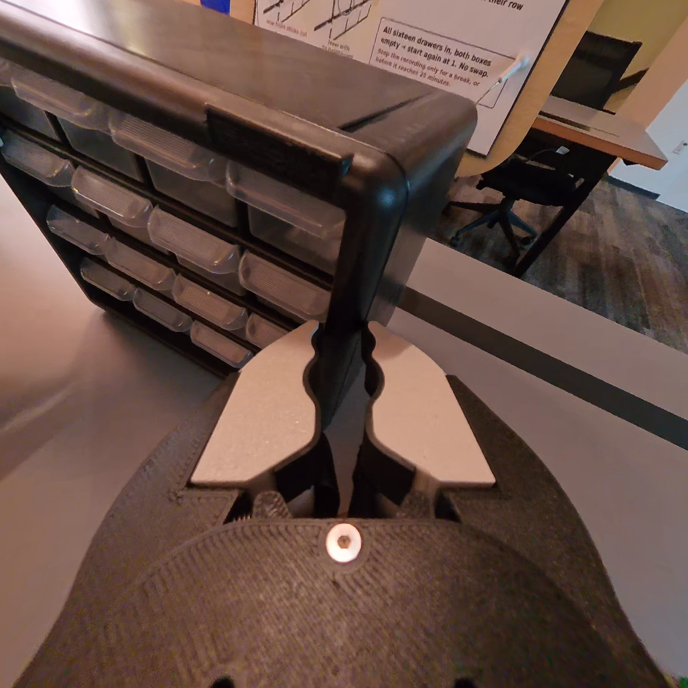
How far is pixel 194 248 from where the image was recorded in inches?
6.07

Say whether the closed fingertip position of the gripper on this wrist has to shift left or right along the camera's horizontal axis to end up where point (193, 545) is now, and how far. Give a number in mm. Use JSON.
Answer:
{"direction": "left", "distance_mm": 25}

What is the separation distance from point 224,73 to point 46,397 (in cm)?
27.3

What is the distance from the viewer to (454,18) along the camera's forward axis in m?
0.241

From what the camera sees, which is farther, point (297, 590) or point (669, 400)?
point (669, 400)

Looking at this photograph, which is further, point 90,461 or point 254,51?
point 90,461

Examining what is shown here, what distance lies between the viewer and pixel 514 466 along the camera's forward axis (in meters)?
0.067

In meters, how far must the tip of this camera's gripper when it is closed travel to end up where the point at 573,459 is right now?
0.289

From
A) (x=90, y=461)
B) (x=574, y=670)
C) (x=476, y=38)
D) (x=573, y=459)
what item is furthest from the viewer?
(x=573, y=459)

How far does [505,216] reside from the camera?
72.59 inches

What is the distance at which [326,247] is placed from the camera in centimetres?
12.3

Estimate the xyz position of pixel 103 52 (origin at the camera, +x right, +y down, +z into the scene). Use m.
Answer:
(-0.084, -0.101, 0.100)

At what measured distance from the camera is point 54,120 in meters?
0.154

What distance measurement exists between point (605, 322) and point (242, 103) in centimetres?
54.4

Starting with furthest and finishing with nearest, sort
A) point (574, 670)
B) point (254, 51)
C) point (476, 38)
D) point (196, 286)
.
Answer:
point (476, 38) > point (196, 286) > point (254, 51) > point (574, 670)

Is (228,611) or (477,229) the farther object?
(477,229)

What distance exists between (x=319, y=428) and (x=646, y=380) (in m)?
0.491

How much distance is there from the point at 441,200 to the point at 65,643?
22.0cm

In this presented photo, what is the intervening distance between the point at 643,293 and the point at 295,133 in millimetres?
2735

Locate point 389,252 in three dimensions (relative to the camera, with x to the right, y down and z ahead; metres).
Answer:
(0.017, -0.035, 0.110)

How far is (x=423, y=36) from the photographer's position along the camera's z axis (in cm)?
25.3

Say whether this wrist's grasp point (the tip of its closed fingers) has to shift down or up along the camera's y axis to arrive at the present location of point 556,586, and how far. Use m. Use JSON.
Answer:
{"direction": "down", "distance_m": 0.048}

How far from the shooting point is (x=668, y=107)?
278.3 centimetres

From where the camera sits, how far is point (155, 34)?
121 millimetres

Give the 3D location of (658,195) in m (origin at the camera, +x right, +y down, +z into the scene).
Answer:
(3.478, -1.641, 3.189)

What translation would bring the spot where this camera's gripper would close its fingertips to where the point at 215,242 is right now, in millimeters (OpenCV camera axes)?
(-67, -45, 6)

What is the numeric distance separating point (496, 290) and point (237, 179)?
42.3cm
